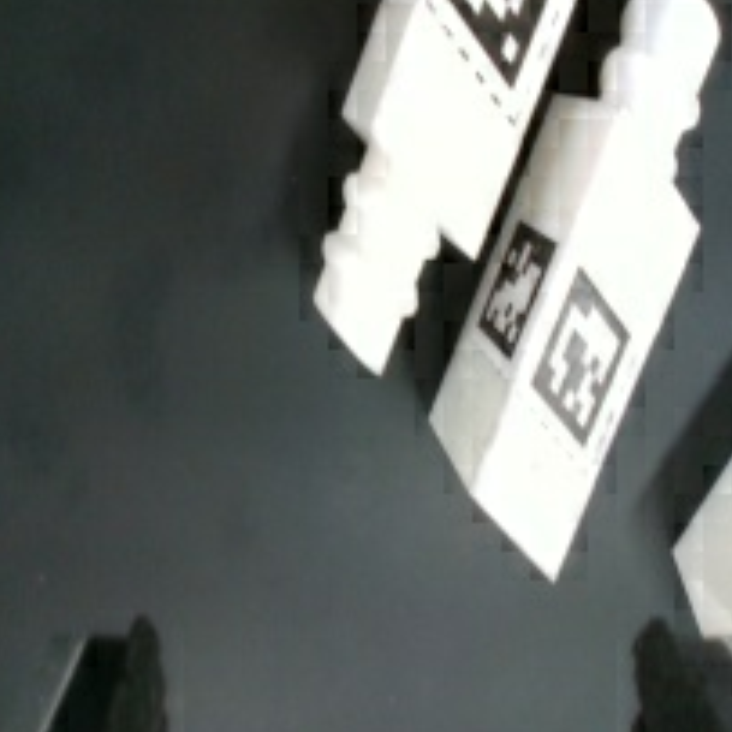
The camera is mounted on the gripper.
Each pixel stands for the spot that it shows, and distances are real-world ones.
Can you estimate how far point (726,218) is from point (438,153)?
roughly 4.6 inches
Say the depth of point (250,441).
About 6.1 inches.
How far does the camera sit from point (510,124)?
4.9 inches from the camera.
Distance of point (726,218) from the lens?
Roughly 7.2 inches.
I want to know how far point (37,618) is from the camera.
I'd estimate 5.8 inches.
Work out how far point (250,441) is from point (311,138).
Straight line: 1.9 inches.
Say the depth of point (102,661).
Point (102,661) sits about 2.9 inches away.
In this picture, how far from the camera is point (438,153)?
About 4.8 inches from the camera.
